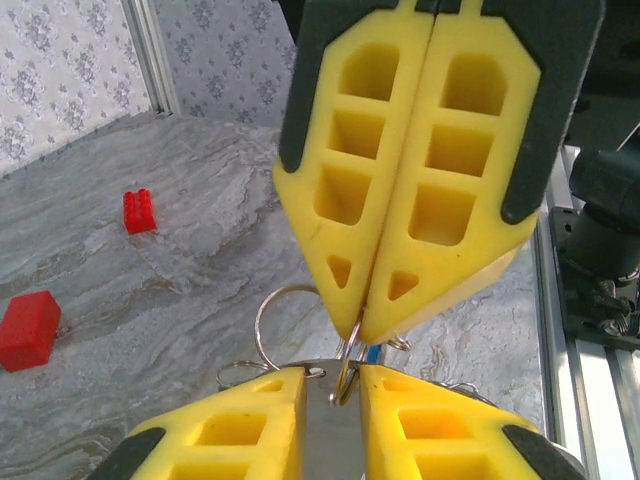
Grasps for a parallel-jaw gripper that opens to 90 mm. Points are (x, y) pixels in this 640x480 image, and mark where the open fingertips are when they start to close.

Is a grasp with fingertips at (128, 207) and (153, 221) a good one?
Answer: No

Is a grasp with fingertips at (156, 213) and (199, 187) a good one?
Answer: No

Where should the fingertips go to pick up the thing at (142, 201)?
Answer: [[117, 219], [162, 209]]

